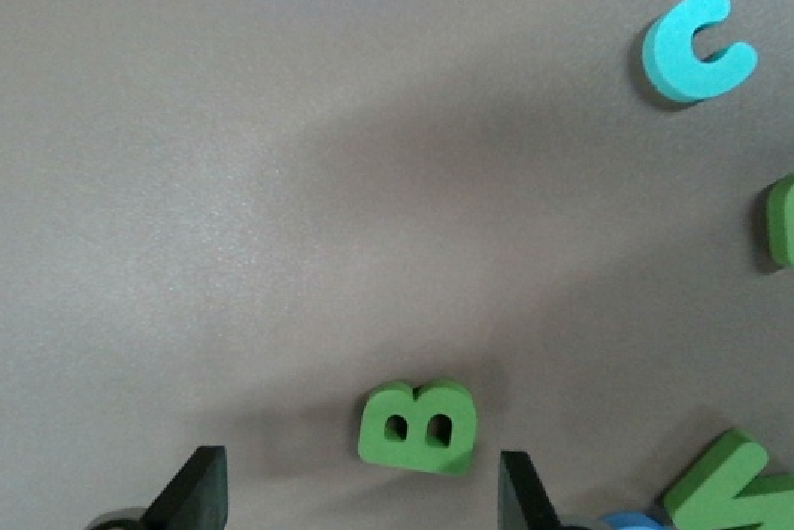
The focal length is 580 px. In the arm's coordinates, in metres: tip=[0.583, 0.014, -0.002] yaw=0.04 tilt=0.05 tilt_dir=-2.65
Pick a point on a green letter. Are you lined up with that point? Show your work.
Green letter: at (396, 438)
Spot straight below the gripper: (363, 483)
Gap right in the image: about 0.011 m
Gap up in the image: about 0.016 m
Image right, in the arm's axes = (cos(yaw), sin(yaw)) = (cos(0.04), sin(0.04)) = (0.999, 0.040)
Image up, in the arm's axes = (-sin(yaw), cos(yaw)) = (-0.040, 0.999)
Move = gap right * image right + gap up * image up = 0.011 * (0.999, 0.040) + 0.016 * (-0.040, 0.999) = (0.010, 0.016) m
New position = tip + move = (0.583, 0.014) + (0.010, 0.016) = (0.593, 0.030) m
Distance to move = sqrt(0.010^2 + 0.016^2) = 0.019 m
Lined up (within 0.02 m)? 0.019 < 0.02, so yes
